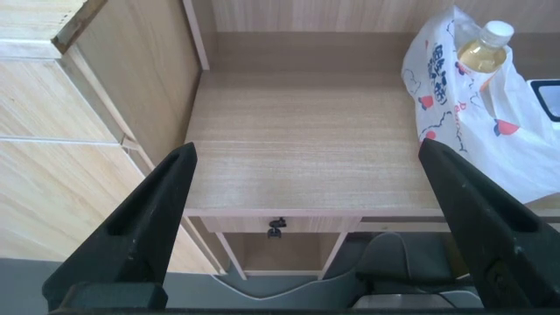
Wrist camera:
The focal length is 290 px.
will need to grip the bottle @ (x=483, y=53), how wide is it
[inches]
2.0 inches
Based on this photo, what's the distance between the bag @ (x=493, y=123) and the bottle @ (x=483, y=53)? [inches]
5.0 inches
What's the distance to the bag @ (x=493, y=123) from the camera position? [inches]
12.5 inches
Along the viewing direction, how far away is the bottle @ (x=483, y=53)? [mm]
382 millimeters
